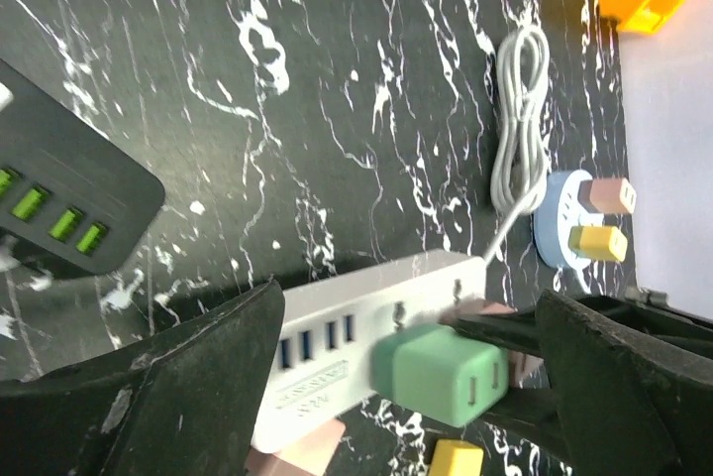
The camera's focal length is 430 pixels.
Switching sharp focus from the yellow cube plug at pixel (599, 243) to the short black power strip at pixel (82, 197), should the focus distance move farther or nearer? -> nearer
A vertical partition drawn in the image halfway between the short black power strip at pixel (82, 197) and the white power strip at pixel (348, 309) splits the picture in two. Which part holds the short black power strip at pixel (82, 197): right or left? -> left
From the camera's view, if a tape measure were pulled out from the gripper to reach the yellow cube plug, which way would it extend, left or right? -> right
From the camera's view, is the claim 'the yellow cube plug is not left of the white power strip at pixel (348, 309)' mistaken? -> no
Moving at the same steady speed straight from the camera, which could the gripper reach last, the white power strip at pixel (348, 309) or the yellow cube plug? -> the yellow cube plug
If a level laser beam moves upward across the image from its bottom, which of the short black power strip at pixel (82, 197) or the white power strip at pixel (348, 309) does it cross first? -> the white power strip
